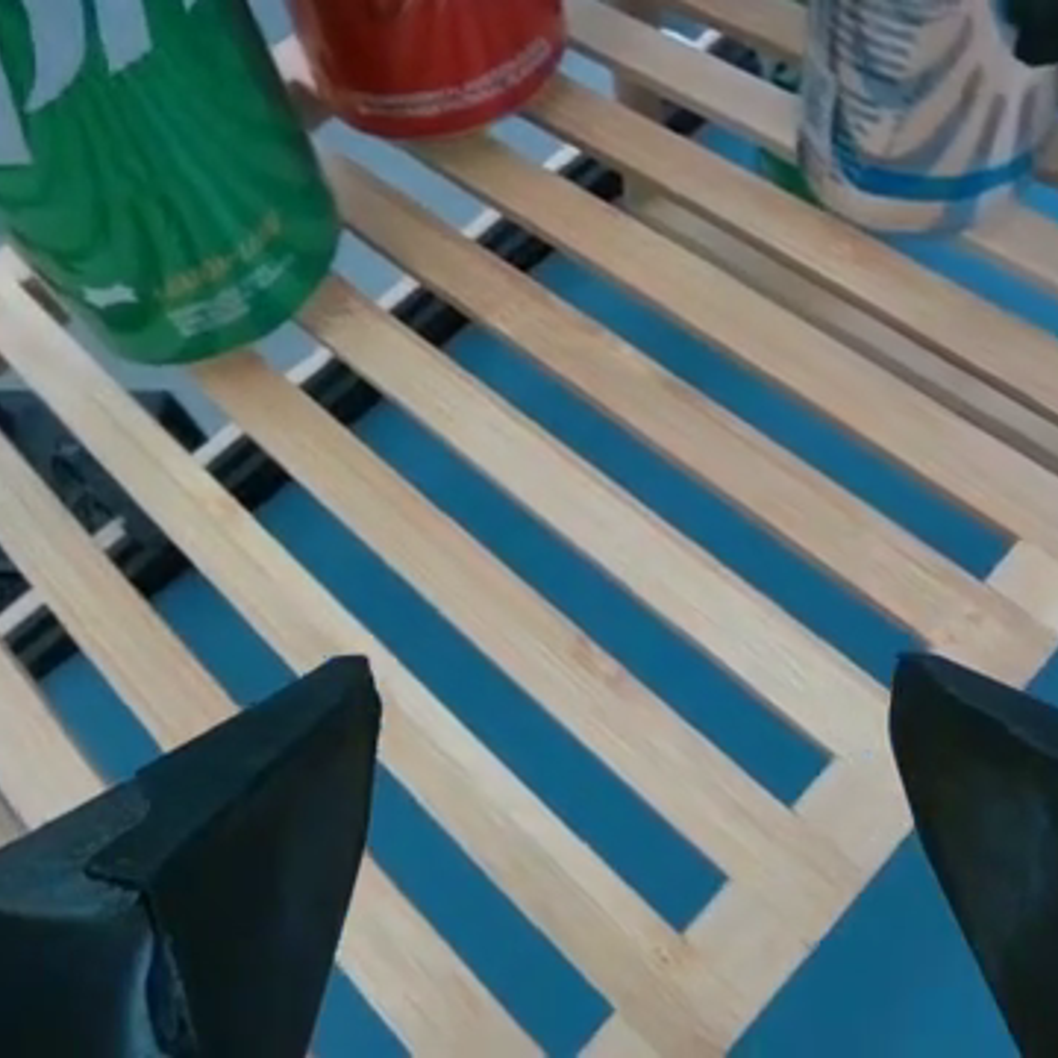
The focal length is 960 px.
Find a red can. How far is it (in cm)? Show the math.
Pixel: (430, 69)
Endpoints: (312, 69), (553, 69)
Span in pixels = 553 − 312 = 241 px
Real span ≈ 5.6 cm
Depth = focal length × real span / span in pixels = 960 × 5.6 / 241 = 22.3 cm
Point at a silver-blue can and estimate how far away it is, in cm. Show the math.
Pixel: (927, 127)
Endpoints: (803, 116), (1056, 116)
Span in pixels = 1056 − 803 = 253 px
Real span ≈ 5.1 cm
Depth = focal length × real span / span in pixels = 960 × 5.1 / 253 = 19.4 cm
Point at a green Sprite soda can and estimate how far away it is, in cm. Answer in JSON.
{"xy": [98, 113], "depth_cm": 15.8}
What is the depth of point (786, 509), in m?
0.180
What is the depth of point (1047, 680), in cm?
32.6
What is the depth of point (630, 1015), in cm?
14.6
